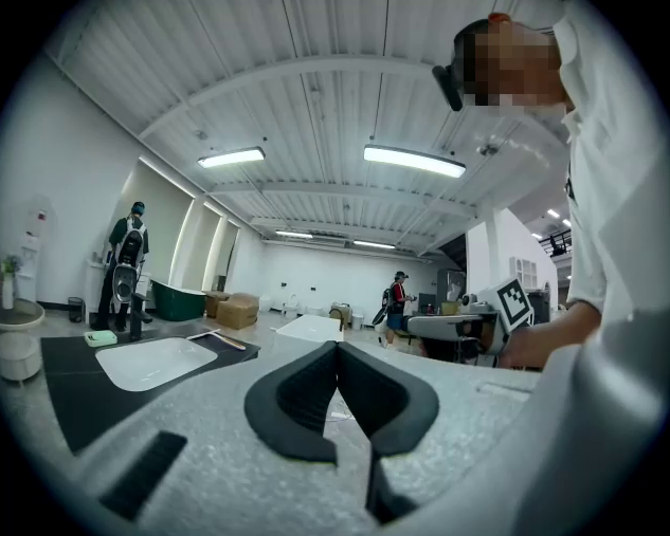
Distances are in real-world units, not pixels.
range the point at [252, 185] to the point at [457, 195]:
3.84 m
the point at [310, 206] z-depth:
3.58 m
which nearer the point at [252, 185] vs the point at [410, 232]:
the point at [252, 185]
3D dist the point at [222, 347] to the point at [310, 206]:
3.48 m
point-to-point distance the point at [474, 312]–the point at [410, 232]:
4.47 m
